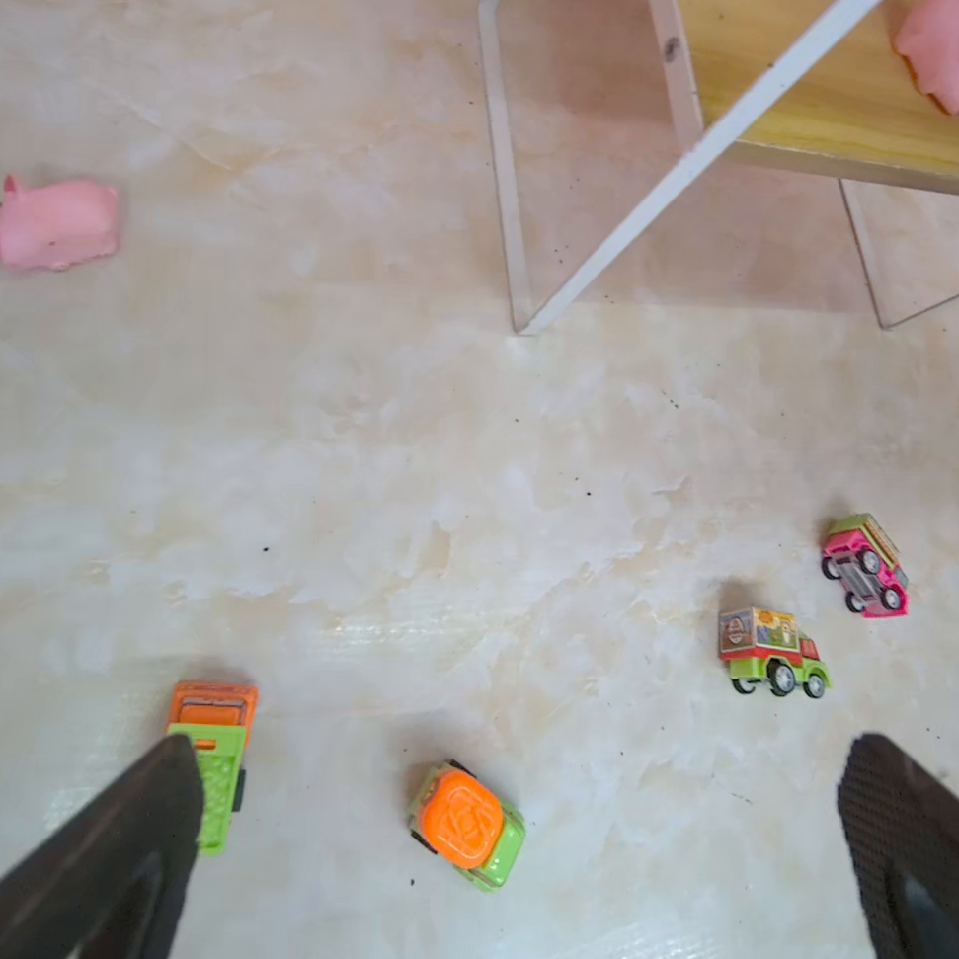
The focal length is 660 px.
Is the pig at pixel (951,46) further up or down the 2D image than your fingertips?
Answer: up
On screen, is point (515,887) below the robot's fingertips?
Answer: yes
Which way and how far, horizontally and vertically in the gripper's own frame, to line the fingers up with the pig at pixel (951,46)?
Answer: right by 17.2cm, up by 8.2cm
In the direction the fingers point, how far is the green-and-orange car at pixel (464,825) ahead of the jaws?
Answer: 9.1cm
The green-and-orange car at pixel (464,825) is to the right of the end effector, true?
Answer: no
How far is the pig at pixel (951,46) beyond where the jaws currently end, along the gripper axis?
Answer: 22.7cm
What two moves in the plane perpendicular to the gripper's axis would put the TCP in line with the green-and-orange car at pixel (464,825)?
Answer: left by 2.1cm, down by 16.0cm
